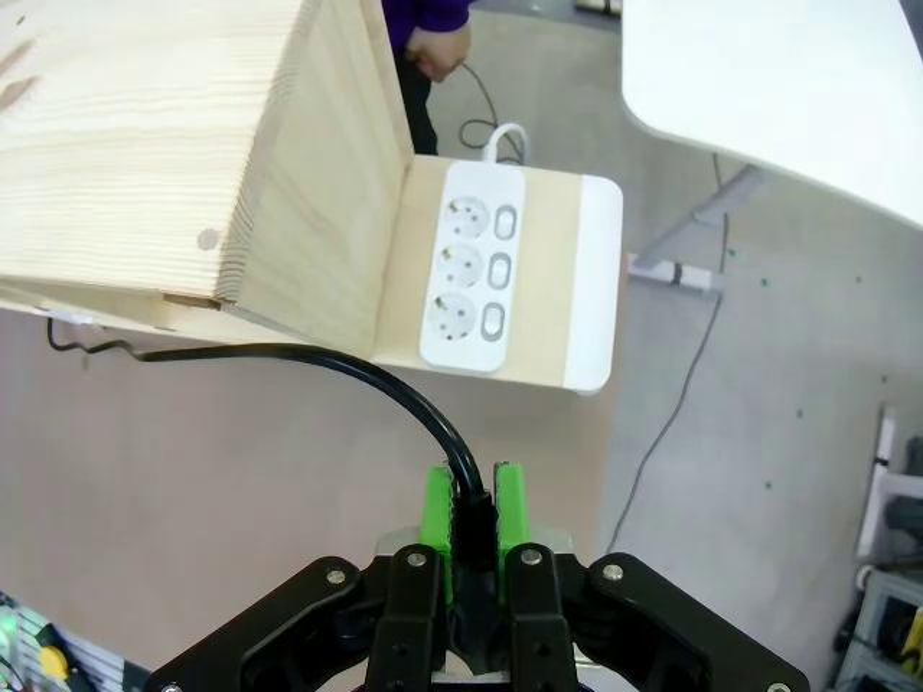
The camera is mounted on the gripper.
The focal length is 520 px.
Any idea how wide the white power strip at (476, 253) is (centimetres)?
6.9
